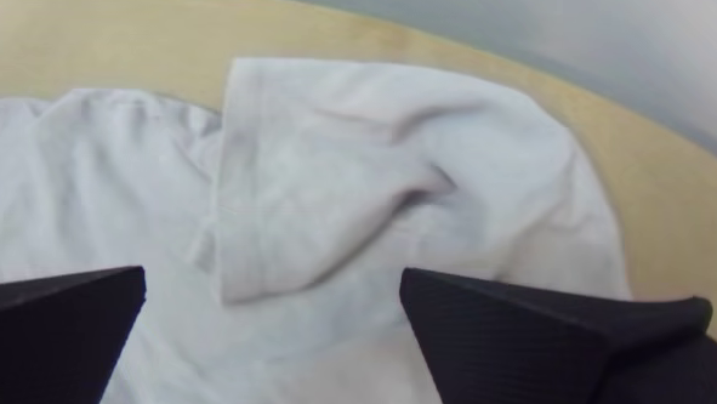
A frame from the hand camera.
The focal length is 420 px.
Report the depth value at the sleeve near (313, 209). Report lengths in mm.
204 mm
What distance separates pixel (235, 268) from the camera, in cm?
19.2 cm
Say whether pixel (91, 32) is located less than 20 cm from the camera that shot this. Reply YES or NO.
NO
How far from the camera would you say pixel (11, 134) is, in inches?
8.4 in
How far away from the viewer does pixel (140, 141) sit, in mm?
214 mm
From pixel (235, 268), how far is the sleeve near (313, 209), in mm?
48 mm
